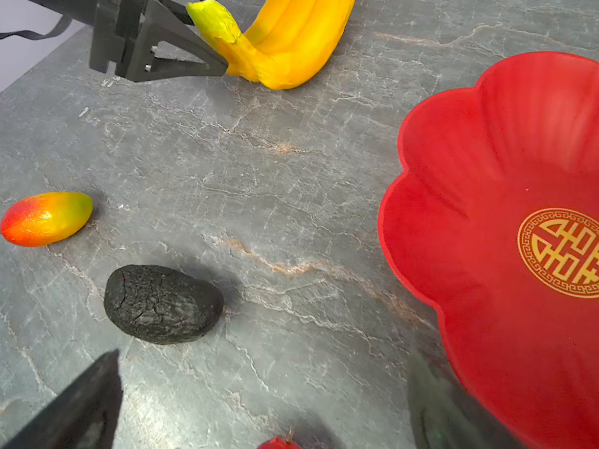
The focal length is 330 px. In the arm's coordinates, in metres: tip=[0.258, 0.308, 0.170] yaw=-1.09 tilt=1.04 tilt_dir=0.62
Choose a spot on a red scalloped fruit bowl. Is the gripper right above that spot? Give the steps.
Red scalloped fruit bowl: at (554, 212)
Where the gripper would land: (314, 388)
Offset right in the picture ≈ 0.184 m
Offset up in the picture ≈ 0.100 m
Picture right, in the arm's axes = (cos(yaw), sin(yaw)) = (cos(-1.09), sin(-1.09)) = (0.462, -0.887)
Picture up, in the arm's axes = (-sin(yaw), cos(yaw)) = (0.887, 0.462)
Move = offset right × picture right + offset up × picture up = 0.184 × (0.462, -0.887) + 0.100 × (0.887, 0.462) = (0.174, -0.117) m
Target = tip + move = (0.258, 0.308) + (0.174, -0.117) = (0.432, 0.191) m
Length of the move = √(0.174² + (-0.117)²) = 0.210 m
Lined up (within 0.02 m)? 0.210 ≥ 0.02, so no
